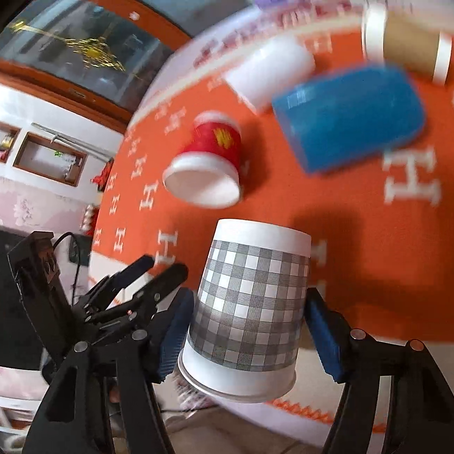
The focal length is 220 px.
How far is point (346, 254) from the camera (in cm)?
14.3
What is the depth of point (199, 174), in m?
0.186
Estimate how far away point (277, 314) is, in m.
0.092
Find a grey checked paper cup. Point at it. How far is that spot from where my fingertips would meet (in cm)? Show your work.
Where the fingertips would meet: at (249, 299), depth ≈ 12.9 cm
Grey checked paper cup: at (250, 307), depth ≈ 9.1 cm
Ahead = object depth - fingertip depth = 9.1 - 12.9 = -3.8 cm
Right of the fingertips ≈ 0.0 cm
Down from the fingertips ≈ -0.7 cm
Straight-line distance = √(ahead² + right² + down²) = √((-3.8)² + 0.0² + (-0.7)²) = 3.9 cm
